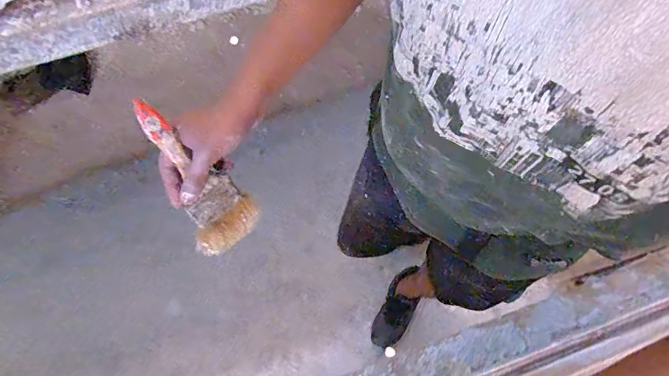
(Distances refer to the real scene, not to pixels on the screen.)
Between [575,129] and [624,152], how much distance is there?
0.091ft

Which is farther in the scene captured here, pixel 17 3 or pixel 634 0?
pixel 17 3

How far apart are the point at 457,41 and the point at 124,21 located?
78.7 centimetres

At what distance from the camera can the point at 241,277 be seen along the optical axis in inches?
54.42

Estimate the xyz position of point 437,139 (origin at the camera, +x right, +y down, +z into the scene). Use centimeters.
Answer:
(8.5, -4.0, 33.9)

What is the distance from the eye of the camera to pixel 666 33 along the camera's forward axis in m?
0.16

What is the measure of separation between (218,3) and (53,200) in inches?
45.07

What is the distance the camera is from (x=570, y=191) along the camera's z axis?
0.927 feet

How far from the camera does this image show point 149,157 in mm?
1653

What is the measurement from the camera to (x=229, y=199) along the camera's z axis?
1.604ft

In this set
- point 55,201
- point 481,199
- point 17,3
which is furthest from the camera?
point 55,201

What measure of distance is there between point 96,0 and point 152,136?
54.1cm

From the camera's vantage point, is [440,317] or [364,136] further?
[364,136]

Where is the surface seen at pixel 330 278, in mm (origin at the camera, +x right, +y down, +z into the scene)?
(-13, 307, 1380)

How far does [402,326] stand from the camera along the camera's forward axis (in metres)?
1.26

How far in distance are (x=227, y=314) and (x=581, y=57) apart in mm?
1335

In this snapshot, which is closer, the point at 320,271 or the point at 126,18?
the point at 126,18

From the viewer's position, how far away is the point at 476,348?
51.6cm

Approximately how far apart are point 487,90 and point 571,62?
0.07 m

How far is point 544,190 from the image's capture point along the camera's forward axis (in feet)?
0.99

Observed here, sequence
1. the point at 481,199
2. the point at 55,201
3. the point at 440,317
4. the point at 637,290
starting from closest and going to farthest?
the point at 481,199, the point at 637,290, the point at 440,317, the point at 55,201

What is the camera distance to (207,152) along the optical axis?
440 millimetres

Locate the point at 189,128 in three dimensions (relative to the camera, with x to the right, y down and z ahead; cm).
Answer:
(-15.8, -6.5, 44.5)
